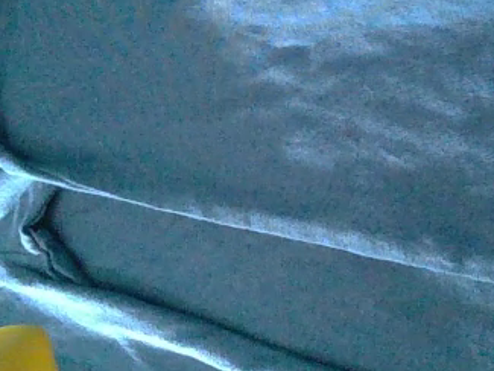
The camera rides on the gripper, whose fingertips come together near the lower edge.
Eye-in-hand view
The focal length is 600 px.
Would the gripper still be short of the cloth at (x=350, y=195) after advancing 6 inches in the direction it points?
no
